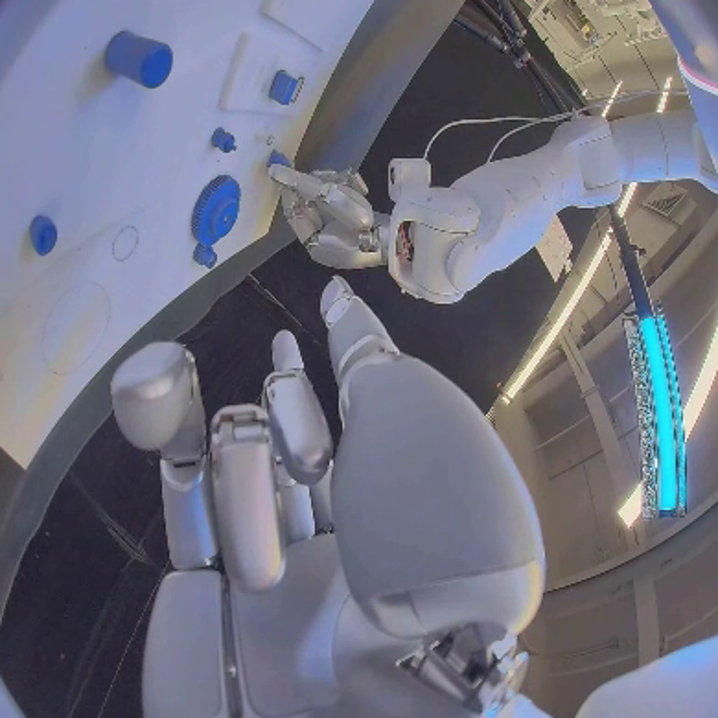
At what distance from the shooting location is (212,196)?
0.188 m

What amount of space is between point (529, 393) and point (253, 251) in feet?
10.205

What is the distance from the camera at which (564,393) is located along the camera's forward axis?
92.29 inches

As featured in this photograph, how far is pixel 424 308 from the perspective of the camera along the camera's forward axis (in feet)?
3.395

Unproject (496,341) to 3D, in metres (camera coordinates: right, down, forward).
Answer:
(0.644, -0.075, 1.066)

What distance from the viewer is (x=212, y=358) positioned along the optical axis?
0.764 m

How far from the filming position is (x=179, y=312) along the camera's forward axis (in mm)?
256

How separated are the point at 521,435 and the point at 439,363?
2.090 m

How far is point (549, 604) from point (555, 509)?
1459 mm

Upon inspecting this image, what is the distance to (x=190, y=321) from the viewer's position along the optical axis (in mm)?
296

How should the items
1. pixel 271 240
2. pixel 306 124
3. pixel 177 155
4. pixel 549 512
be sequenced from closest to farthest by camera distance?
pixel 177 155 → pixel 306 124 → pixel 271 240 → pixel 549 512

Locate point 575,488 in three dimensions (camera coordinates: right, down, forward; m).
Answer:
(2.473, 1.122, 2.016)

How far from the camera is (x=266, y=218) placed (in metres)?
0.347

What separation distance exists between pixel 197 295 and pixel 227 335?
1.973 ft

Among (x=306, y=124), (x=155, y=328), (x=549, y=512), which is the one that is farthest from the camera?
(x=549, y=512)

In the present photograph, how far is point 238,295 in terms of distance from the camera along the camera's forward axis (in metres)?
0.891

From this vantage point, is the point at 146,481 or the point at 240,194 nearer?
the point at 240,194

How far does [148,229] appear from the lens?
0.144 m

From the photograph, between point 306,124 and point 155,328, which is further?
point 306,124

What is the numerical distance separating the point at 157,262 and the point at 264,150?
0.493ft

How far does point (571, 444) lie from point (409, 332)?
267.4 centimetres

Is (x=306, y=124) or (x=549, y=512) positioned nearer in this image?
(x=306, y=124)

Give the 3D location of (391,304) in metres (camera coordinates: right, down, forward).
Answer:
(0.137, -0.186, 1.044)
